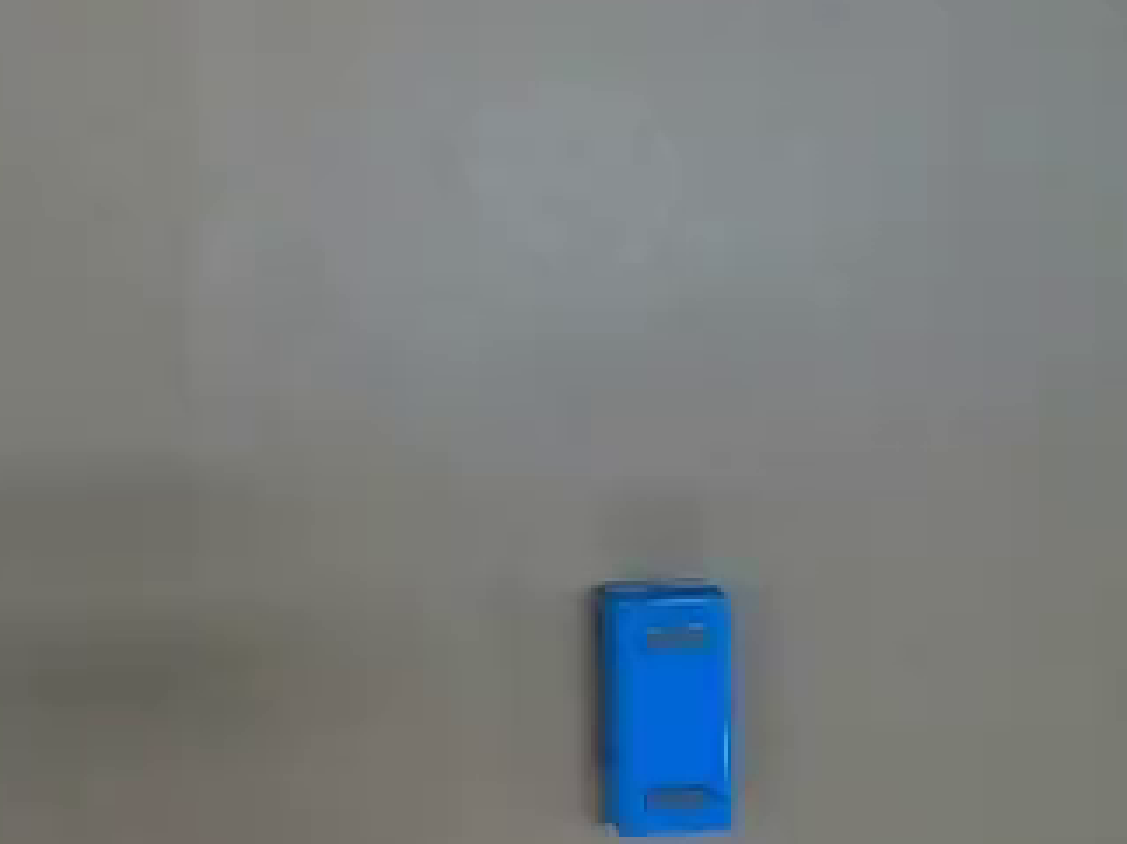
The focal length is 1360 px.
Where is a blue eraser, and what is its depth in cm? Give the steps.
Location: (666, 632)
Opposite edges: (664, 585), (670, 830)
Span in the image = √((670 − 664)² + (830 − 585)²) = 245 px
Real span ≈ 11.0 cm
Distance = focal length × real span / span in the image = 1360 × 11.0 / 245 = 61.1 cm
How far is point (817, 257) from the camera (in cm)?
61.6
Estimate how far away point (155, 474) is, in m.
0.62
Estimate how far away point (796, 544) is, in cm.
62.4
